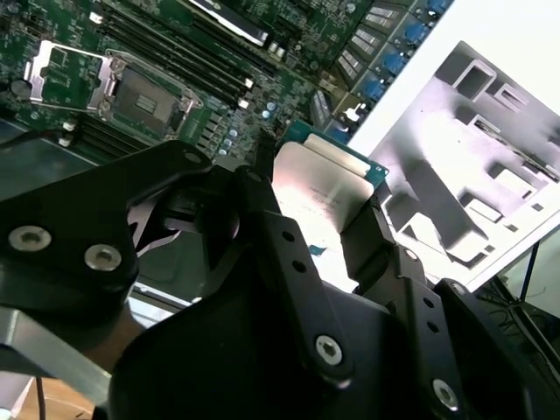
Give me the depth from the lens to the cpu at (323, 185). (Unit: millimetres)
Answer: 145 millimeters
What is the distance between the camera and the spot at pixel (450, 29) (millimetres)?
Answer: 185 millimeters
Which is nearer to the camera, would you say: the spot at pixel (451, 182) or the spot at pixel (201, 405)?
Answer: the spot at pixel (201, 405)
